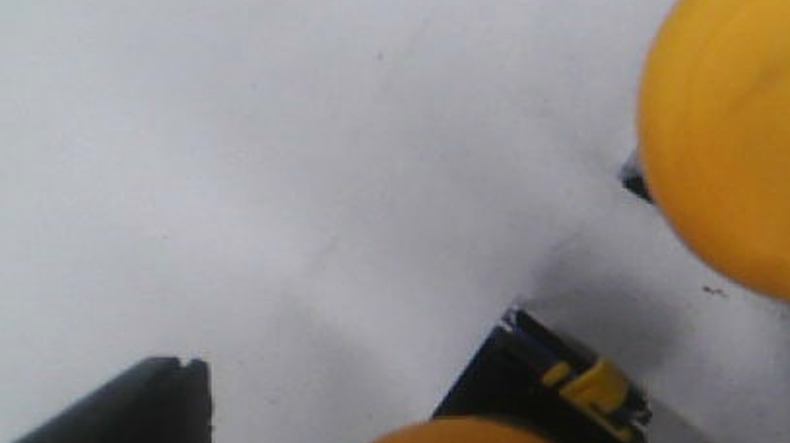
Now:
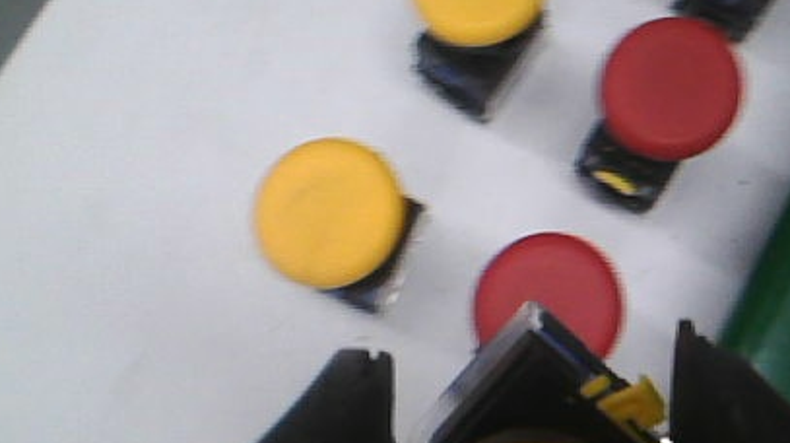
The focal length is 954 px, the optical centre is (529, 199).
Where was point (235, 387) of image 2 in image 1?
[475, 324]
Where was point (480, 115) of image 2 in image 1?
out of view
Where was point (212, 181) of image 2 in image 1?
out of view
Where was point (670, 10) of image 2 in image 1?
out of view
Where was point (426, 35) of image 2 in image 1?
out of view
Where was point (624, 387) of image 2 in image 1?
moved
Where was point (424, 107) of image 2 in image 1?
out of view
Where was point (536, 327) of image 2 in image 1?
moved
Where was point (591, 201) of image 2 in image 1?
out of view
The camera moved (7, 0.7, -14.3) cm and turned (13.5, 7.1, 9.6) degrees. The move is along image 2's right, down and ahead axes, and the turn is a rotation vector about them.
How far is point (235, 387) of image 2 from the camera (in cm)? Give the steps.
Match in image 1: (475, 324)
Lens distortion: small
Corrected for the turn = (475, 324) rotated by (-13.5, -7.1, -9.6) degrees = (391, 586)
Shift in y = 586 - 387 = 199 px
Pixels from centre = 586 - 199 = 387 px
Depth = (focal length * move down - pixels from centre * move ahead) / shift = (954 * 0.7 - 387 * (-14.3)) / 199 = (667.8 - (-5534.1)) / 199 = 6201.9 / 199 = 31.2 cm
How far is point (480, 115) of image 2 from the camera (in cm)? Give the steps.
Match in image 1: out of view, so can't triangulate
Estimated depth: about 31.5 cm
